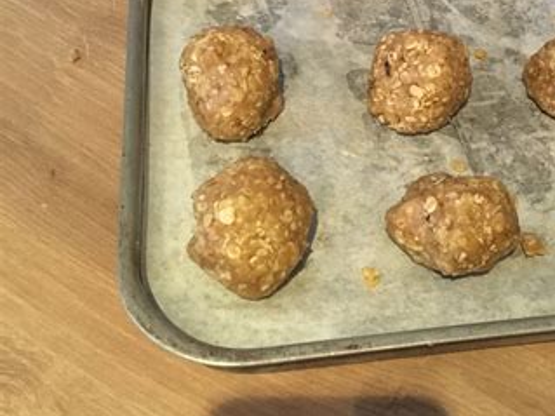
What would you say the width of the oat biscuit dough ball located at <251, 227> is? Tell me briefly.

50 mm wide.

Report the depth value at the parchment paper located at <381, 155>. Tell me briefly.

Looks like 547 mm.

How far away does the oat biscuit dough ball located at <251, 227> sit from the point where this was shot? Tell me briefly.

Roughly 481 mm from the viewpoint.

